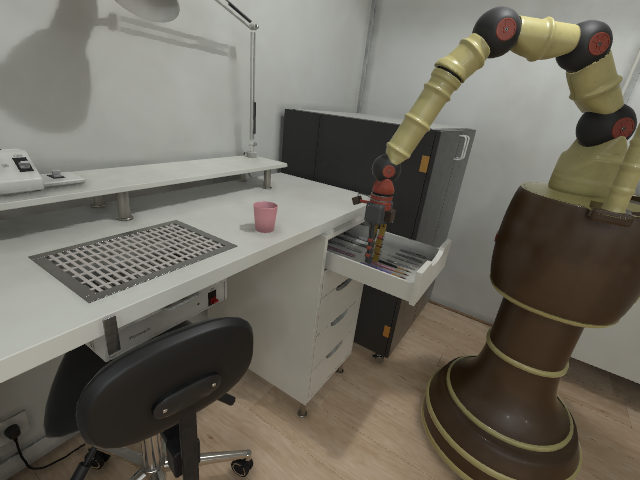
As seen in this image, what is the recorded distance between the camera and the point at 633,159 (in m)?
0.75

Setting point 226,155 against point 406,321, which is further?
point 406,321

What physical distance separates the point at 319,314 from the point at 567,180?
841mm

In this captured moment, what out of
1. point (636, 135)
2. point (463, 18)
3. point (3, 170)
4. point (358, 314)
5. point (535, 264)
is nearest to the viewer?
point (3, 170)

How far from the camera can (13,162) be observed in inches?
28.01

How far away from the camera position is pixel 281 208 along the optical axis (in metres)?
1.12

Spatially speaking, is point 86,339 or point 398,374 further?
point 398,374

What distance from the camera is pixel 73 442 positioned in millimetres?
1153

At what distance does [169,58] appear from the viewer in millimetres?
1073

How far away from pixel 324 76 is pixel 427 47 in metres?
0.61

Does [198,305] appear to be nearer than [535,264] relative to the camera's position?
Yes

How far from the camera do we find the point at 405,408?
1434mm

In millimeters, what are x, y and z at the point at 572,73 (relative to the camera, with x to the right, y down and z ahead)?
(650, -428, 869)

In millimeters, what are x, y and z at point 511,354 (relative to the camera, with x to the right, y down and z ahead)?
(635, 380, 1120)

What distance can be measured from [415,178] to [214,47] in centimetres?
87.2

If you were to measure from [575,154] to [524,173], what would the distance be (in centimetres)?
91.1

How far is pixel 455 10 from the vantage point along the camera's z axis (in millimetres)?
1752

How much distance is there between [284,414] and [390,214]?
3.012 feet

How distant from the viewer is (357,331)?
166.5 cm

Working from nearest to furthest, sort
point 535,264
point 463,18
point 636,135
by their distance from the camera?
point 636,135 → point 535,264 → point 463,18

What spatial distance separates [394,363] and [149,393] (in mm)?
1349

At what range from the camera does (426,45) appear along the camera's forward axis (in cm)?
186.9

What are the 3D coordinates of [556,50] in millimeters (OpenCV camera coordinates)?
(574, -460, 819)
